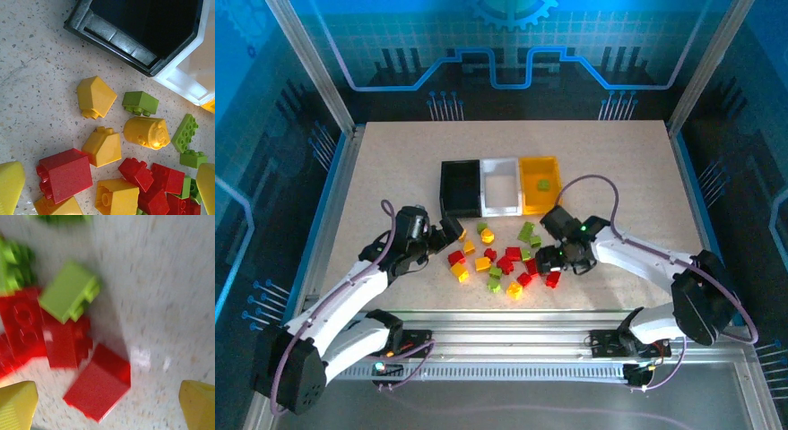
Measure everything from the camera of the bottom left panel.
> fingertips to the loose red brick located at 98,387 under 5 cm?
[a] Yes
[b] No
a
